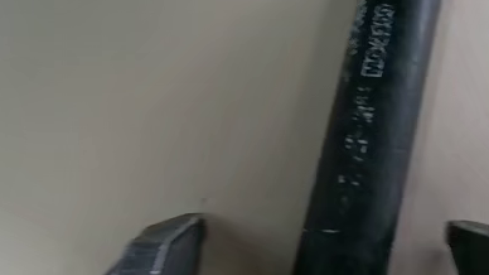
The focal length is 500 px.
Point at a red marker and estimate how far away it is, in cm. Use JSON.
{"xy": [366, 152], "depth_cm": 9.4}
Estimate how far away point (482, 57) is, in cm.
11.3
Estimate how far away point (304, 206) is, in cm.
10.9
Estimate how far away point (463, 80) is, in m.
0.11
